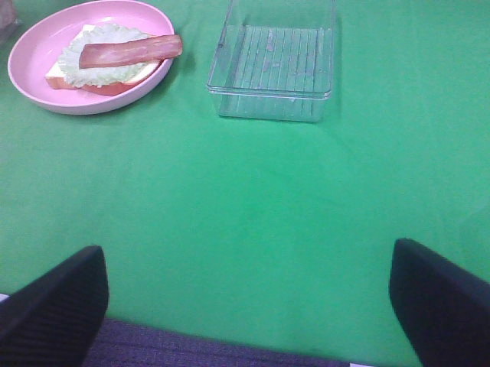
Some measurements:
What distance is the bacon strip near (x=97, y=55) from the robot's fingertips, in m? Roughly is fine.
0.39 m
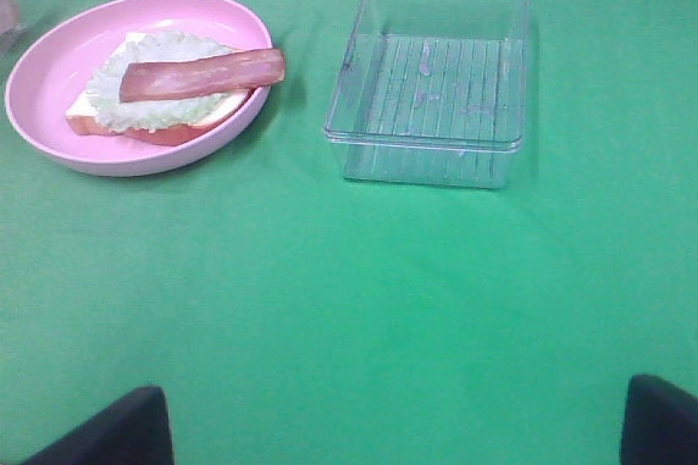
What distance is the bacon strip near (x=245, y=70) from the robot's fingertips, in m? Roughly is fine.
0.38 m
